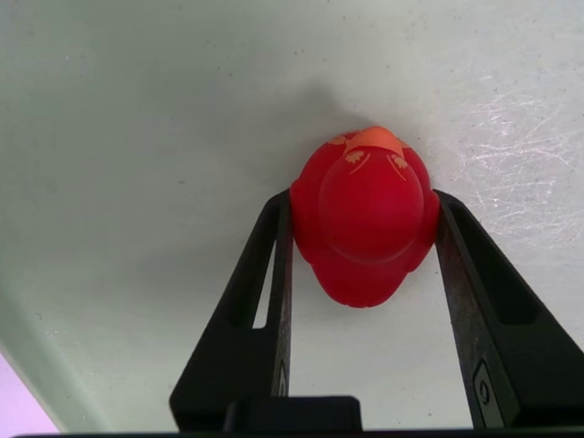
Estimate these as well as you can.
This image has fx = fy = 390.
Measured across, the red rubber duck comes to 0.041 m.
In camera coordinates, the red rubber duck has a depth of 0.088 m.
